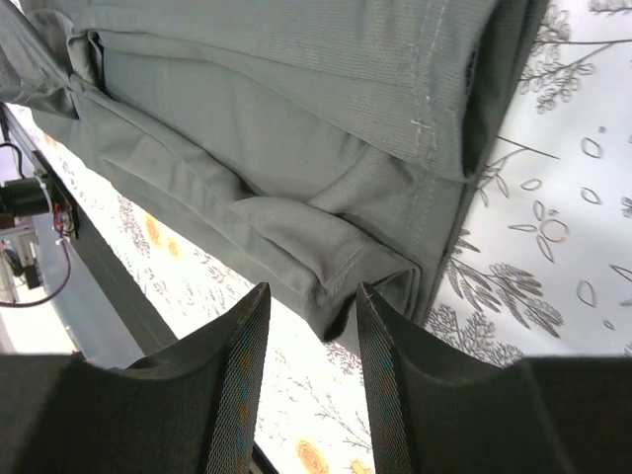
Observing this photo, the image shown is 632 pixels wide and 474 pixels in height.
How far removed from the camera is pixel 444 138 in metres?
0.129

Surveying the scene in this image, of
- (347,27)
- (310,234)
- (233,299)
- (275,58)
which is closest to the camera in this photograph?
(347,27)

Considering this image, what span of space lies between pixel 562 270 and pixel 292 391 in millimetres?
209

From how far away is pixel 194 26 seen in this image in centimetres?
21.7

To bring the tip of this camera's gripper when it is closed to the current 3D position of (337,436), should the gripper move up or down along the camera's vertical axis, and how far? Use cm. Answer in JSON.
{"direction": "down", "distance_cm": 11.4}

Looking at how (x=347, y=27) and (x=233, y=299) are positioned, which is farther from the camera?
(x=233, y=299)

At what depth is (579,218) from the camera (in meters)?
0.128

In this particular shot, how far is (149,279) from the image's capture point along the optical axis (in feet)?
1.435

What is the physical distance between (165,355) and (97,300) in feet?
2.204

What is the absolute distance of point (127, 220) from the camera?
43.3 cm

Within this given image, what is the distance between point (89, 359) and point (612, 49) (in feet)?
3.333

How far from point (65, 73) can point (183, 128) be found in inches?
6.60

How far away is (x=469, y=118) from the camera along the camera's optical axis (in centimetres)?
13.9

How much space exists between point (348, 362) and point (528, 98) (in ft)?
0.551

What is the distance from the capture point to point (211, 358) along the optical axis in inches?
3.02

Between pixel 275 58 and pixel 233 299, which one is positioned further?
pixel 233 299

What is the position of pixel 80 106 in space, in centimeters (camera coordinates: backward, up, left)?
(-35.8, 12.6, 22.0)

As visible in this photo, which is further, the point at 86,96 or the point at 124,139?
the point at 86,96

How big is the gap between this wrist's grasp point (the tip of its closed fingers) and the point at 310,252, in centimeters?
4.8

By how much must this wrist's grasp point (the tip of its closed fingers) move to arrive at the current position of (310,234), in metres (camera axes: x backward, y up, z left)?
(-0.049, 0.023, 0.002)

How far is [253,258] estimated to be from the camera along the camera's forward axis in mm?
229

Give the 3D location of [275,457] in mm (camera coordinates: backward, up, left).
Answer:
(-339, -190, 36)

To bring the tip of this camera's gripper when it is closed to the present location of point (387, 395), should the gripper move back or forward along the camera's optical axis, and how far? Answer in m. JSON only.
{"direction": "back", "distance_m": 0.066}

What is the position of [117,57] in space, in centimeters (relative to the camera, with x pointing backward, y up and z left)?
(-33.7, 16.1, 17.5)

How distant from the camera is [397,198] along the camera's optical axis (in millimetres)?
173

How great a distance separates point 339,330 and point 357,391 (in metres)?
0.061

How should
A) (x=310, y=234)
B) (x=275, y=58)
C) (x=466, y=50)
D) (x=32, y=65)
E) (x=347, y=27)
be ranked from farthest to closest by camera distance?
(x=32, y=65) > (x=310, y=234) > (x=275, y=58) > (x=347, y=27) > (x=466, y=50)
